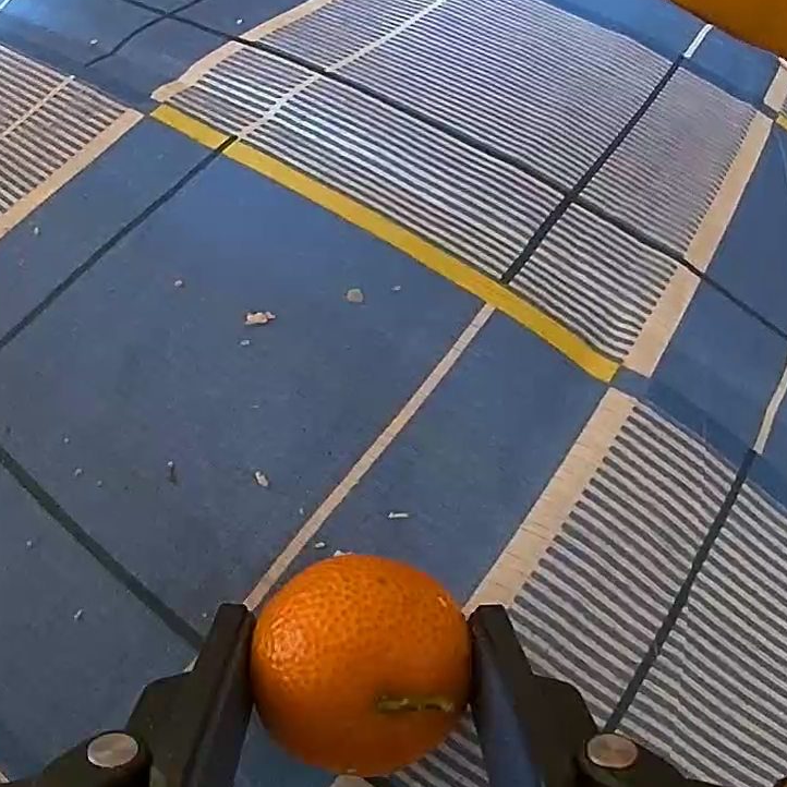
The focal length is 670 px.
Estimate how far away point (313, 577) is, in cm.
10.9
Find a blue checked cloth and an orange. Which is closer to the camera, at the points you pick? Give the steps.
Blue checked cloth: pixel (637, 339), depth ≈ 16.0 cm
Orange: pixel (359, 644), depth ≈ 9.8 cm
Depths: 9.8 < 16.0
Answer: orange
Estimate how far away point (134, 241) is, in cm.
17.1
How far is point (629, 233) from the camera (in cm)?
17.5
